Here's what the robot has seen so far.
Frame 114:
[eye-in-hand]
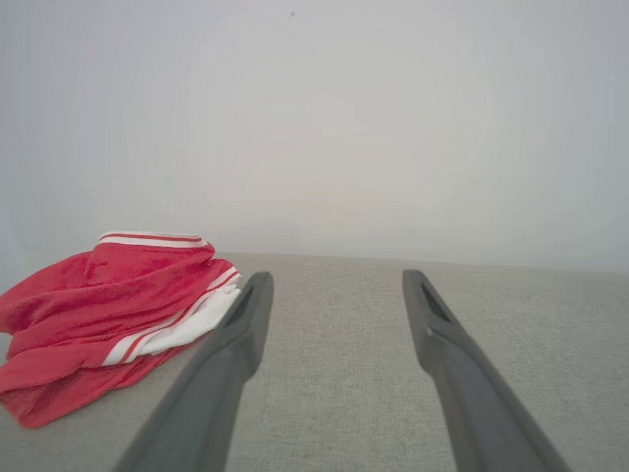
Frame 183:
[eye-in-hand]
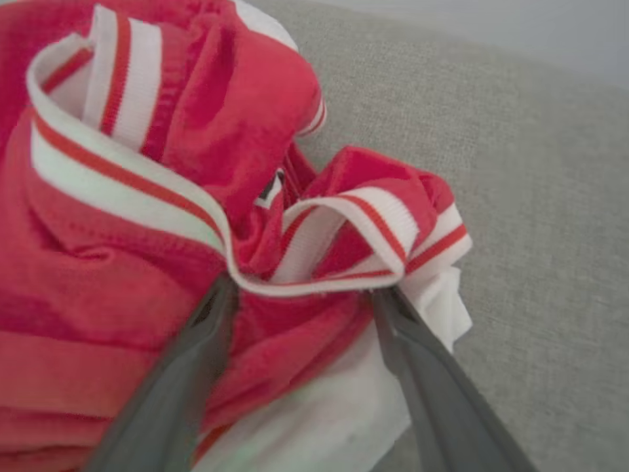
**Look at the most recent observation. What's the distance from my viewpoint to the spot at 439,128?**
around 16.5 centimetres

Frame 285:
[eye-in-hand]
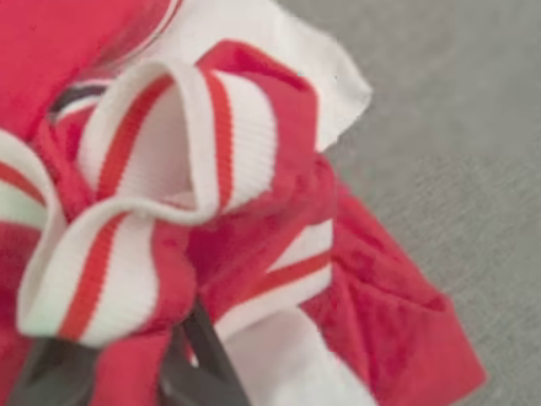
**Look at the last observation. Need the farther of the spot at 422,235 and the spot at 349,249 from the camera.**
the spot at 422,235

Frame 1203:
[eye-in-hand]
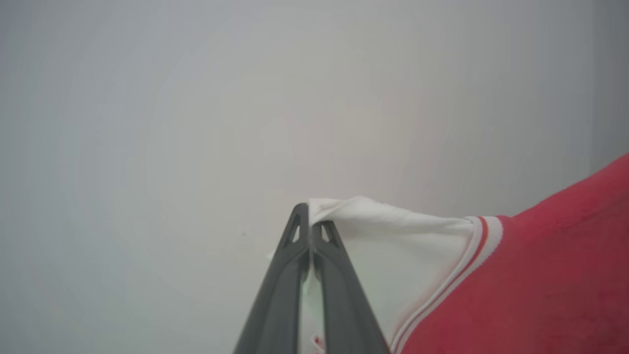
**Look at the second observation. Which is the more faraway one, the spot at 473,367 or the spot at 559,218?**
the spot at 559,218

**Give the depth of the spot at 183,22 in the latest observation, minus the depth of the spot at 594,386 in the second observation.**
21.2 centimetres

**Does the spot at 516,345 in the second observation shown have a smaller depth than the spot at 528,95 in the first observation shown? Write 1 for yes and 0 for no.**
1

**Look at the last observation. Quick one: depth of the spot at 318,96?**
around 38.3 centimetres

